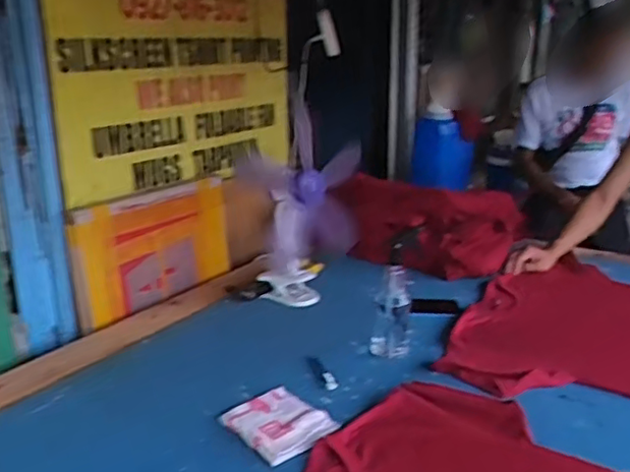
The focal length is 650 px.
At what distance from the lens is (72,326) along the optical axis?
1446 millimetres

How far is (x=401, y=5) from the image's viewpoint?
2.740m

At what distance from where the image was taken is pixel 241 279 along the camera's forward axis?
5.003ft

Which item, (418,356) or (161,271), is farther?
(161,271)

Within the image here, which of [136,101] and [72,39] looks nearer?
[72,39]

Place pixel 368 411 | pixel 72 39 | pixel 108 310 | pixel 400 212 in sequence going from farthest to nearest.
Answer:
1. pixel 400 212
2. pixel 108 310
3. pixel 72 39
4. pixel 368 411

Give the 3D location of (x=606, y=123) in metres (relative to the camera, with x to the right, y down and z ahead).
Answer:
(1.069, -0.413, 2.357)

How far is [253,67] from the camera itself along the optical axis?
1.784 metres

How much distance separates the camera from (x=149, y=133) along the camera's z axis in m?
1.533

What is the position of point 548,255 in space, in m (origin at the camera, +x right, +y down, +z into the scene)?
(0.587, 0.050, 1.622)

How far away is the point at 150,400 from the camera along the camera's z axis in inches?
43.93

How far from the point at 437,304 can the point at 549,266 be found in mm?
336

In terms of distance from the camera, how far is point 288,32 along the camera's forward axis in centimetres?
186.8

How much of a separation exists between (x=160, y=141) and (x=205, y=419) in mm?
758

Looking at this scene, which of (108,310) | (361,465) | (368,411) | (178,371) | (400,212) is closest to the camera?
(361,465)

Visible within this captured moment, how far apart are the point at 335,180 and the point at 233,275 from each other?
0.331m

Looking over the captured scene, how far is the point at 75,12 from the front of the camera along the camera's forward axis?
1322 millimetres

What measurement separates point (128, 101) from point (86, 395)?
66.3 cm

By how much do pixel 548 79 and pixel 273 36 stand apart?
46.29 inches

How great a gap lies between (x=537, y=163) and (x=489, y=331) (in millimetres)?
1532

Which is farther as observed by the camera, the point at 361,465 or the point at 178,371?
the point at 178,371

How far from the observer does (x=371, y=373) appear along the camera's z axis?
1.174 metres

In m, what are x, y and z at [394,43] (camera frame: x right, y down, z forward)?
(0.346, -0.839, 2.825)
